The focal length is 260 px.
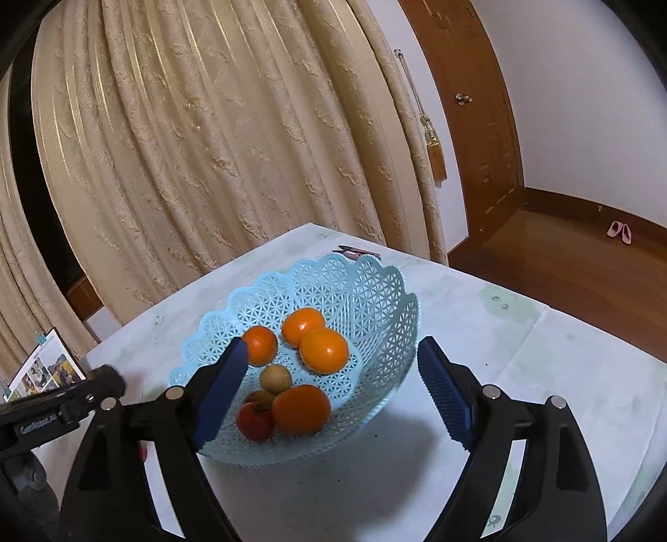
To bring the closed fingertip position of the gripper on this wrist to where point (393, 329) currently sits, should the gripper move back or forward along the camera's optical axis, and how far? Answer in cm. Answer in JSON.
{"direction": "forward", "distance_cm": 6.1}

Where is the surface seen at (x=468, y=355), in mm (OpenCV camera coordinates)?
(105, 62, 169)

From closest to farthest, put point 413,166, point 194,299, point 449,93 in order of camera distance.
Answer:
point 194,299 → point 413,166 → point 449,93

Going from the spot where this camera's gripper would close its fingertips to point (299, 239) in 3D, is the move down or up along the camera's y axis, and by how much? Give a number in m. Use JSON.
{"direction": "up", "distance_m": 0.104}

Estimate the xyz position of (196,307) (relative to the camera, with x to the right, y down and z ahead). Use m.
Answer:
(-0.232, 0.057, 0.398)

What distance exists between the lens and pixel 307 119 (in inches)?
26.62

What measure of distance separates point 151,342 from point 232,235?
44.2cm

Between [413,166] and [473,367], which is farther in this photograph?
[413,166]

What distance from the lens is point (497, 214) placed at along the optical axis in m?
1.537

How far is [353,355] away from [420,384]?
6.5 cm

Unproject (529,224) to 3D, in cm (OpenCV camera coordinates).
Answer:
(153.6, -38.0, 152.7)

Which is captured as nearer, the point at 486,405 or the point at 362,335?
the point at 486,405

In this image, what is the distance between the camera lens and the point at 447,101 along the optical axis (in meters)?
1.030

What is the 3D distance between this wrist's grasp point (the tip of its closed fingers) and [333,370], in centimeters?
6.9

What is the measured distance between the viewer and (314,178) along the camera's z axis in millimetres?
734

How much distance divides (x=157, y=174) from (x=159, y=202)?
131 mm

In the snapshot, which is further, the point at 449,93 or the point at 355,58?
the point at 449,93

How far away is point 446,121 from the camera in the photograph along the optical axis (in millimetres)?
1062

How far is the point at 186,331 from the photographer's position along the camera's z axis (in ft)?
1.123

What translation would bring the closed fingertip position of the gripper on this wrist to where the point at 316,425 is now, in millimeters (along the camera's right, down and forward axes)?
(-11, 60, 14)

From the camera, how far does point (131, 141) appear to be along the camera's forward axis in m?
0.463

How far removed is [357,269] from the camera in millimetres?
245

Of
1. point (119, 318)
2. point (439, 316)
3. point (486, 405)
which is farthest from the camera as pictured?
point (119, 318)

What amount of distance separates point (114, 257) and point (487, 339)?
838 mm

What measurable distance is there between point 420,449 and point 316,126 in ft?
2.673

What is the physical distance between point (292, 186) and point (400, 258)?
1.826 feet

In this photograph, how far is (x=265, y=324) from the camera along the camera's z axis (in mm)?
267
